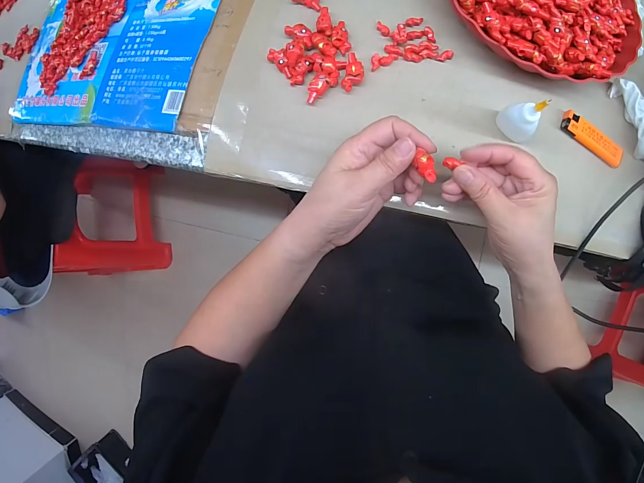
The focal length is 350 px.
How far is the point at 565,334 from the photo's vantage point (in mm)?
265

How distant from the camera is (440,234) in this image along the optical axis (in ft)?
1.55

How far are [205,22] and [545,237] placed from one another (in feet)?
1.31

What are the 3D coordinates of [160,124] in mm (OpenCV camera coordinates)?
(-178, -121, 333)

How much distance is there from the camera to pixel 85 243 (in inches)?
31.63

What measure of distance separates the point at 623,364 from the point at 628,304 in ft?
0.69

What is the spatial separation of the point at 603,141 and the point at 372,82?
0.24 meters

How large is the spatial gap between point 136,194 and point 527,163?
3.679ft

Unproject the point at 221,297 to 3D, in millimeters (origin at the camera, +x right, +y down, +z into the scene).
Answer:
(-95, 51, 313)

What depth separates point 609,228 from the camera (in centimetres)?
27.5

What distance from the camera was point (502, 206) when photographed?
9.09 inches

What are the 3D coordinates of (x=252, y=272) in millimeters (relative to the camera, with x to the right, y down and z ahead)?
(-61, 26, 298)

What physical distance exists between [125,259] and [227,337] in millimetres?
880

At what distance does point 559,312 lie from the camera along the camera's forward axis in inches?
10.23

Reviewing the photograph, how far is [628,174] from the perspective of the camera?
26.5 cm

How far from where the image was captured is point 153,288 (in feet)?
4.36

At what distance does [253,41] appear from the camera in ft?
1.04
